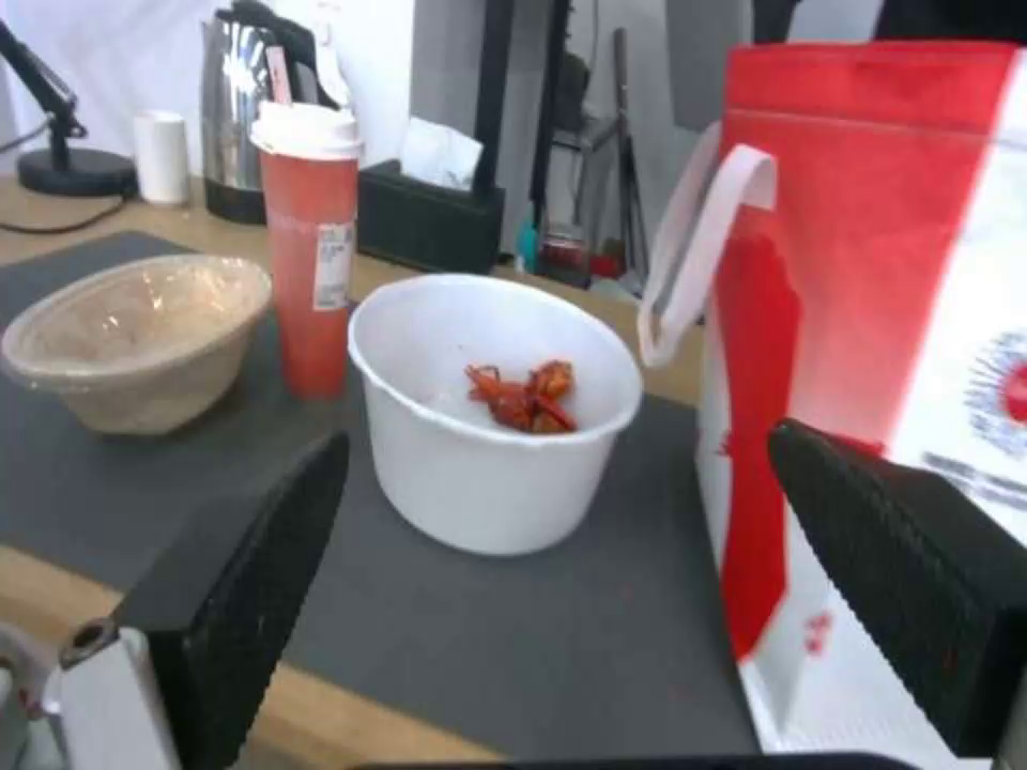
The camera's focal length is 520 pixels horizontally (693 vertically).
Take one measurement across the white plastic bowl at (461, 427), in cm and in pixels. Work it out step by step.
Physical span ≈ 22.7 cm
Edge pixels: (413, 524), (532, 289)
Apparent span = √((532 − 413)² + (524 − 289)²) = 263 px
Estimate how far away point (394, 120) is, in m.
0.857
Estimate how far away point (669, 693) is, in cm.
32.6
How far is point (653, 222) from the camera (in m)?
3.164
